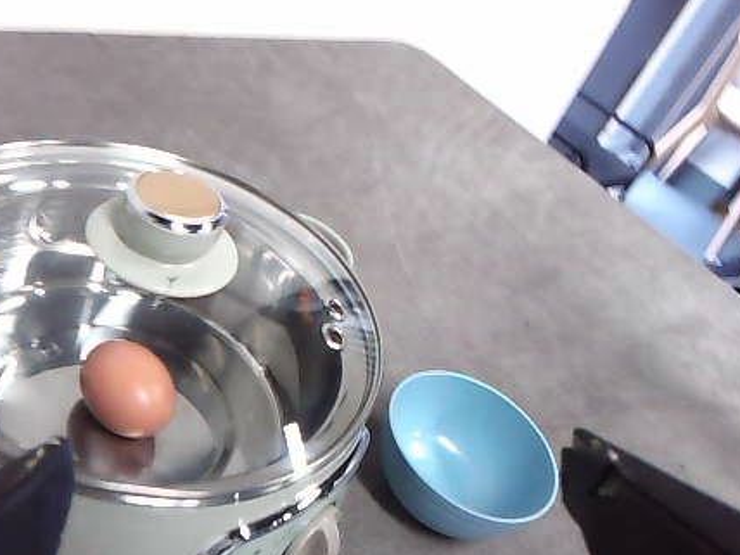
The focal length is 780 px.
Input: How much should the hand move up or down, in its own frame, to line up with the round knob located at (313,550)? Roughly is fine.
Output: down: 163 mm
Input: right shift needed to reach the egg located at (128,393)? Write 1 for yes and 0 for no.
Output: 0
Input: how far sideways is the round knob located at (313,550) from the tool tip
Roughly is fine.
Output: left: 3 mm
